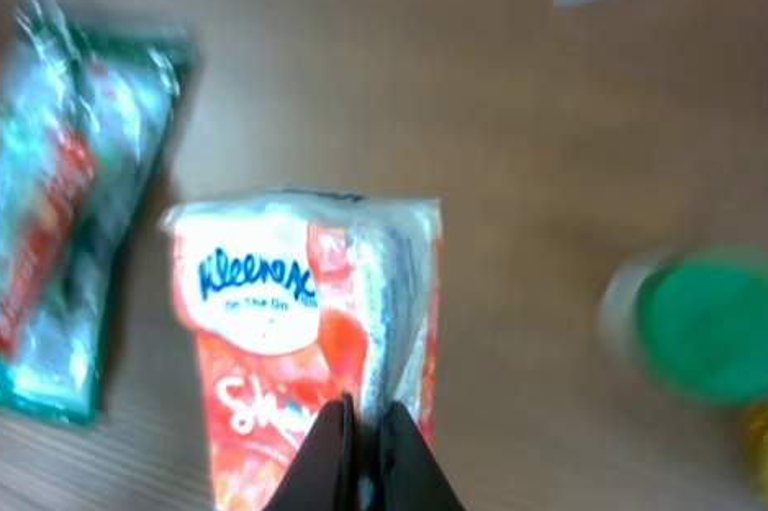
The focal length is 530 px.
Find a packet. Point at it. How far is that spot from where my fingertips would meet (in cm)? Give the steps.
Where the fingertips would meet: at (363, 426), depth: about 9.5 cm
Packet: at (95, 69), depth: about 37.8 cm
Forward = object depth - fingertip depth = 37.8 - 9.5 = 28.3 cm
Right of the fingertips: about -19.3 cm
Down from the fingertips: about -15.1 cm
Total distance = sqrt(forward^2 + right^2 + down^2) = sqrt(28.3^2 + (-19.3)^2 + (-15.1)^2) = 37.4 cm
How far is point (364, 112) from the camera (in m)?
0.357
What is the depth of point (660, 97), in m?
0.323
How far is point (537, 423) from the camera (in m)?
0.326
